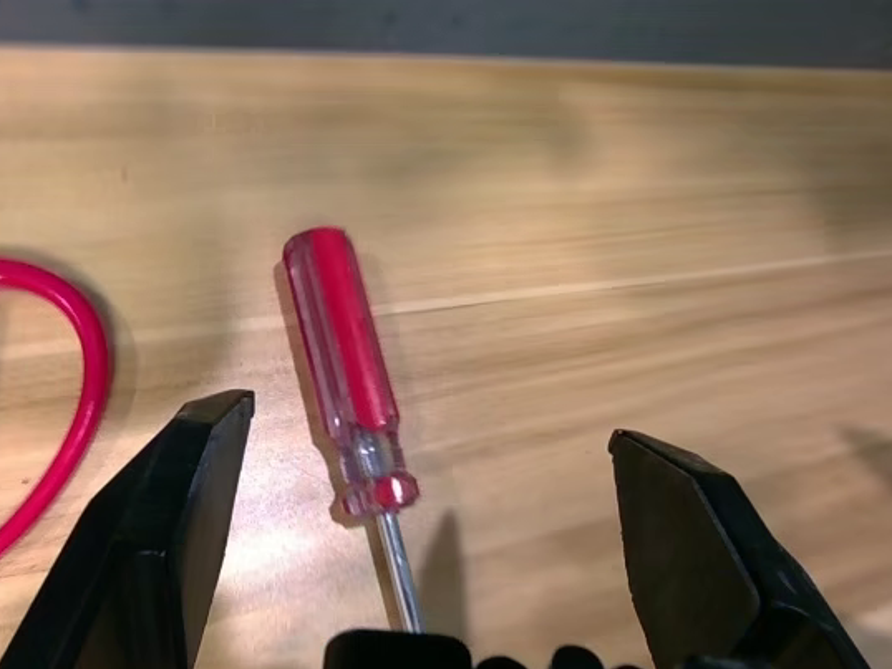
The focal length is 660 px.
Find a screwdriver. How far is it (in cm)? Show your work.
Location: (353, 389)
Endpoints: (332, 438), (398, 422)
Size in pixels = sqrt((398 - 332)^2 + (438 - 422)^2) = 68 px
Actual size ≈ 1.9 cm
Distance = focal length * actual size / size in pixels = 660 * 1.9 / 68 = 18.4 cm
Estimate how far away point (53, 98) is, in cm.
20.5
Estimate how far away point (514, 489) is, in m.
0.205
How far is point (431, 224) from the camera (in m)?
0.228
